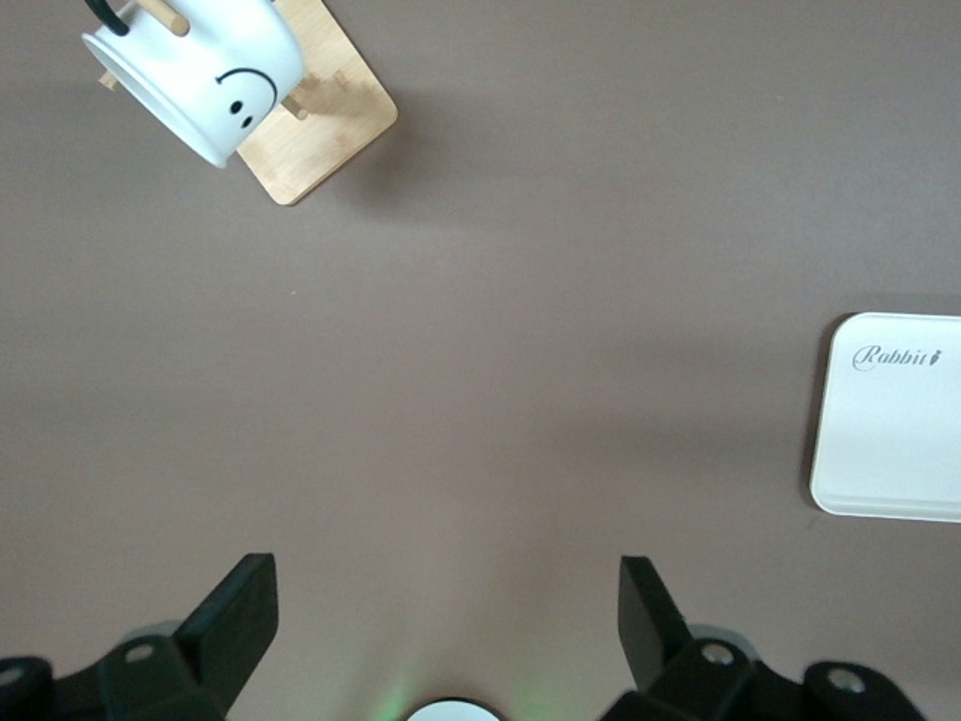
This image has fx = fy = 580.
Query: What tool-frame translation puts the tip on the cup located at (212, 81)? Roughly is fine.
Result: Left: 6 in, up: 8 in, forward: 7 in
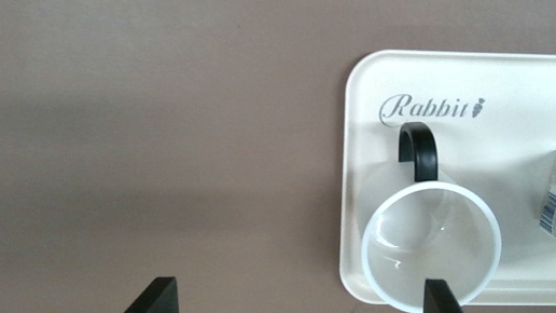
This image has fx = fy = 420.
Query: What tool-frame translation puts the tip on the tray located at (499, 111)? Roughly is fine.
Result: Right: 6 in, up: 3 in, forward: 8 in
